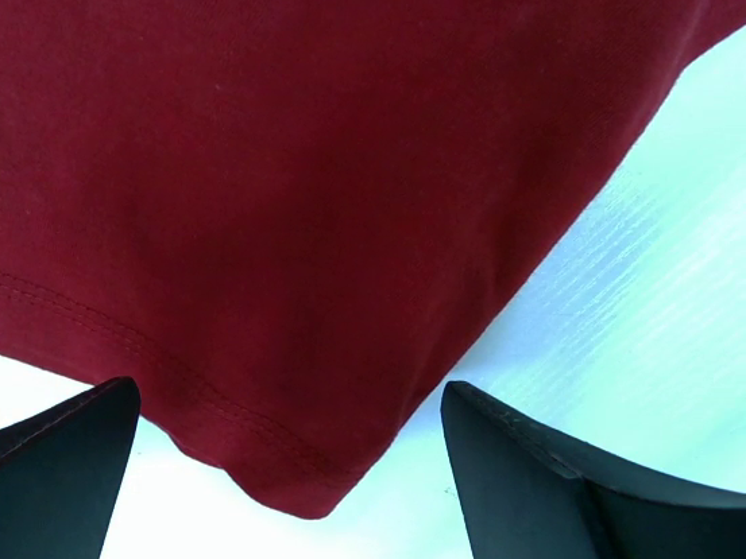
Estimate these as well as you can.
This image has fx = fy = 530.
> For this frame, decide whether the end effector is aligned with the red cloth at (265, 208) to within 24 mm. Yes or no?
no
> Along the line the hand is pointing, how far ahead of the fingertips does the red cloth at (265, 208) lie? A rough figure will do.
around 2 cm
